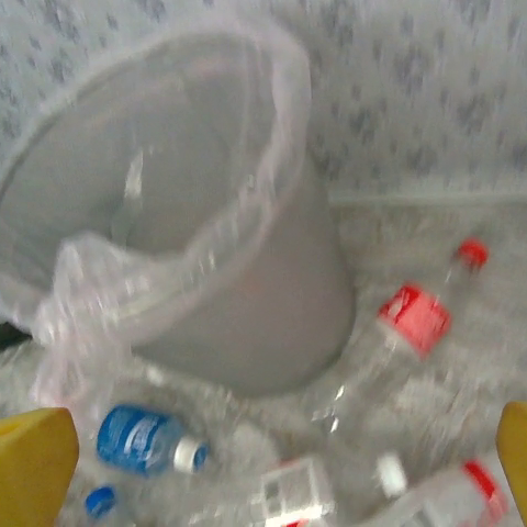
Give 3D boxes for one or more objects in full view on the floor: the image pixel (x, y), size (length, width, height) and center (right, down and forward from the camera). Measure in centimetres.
1. clear plastic bottle: [406, 328], [24.7, 7.3, 6.3], [13.6, 6.8, 42.3] cm

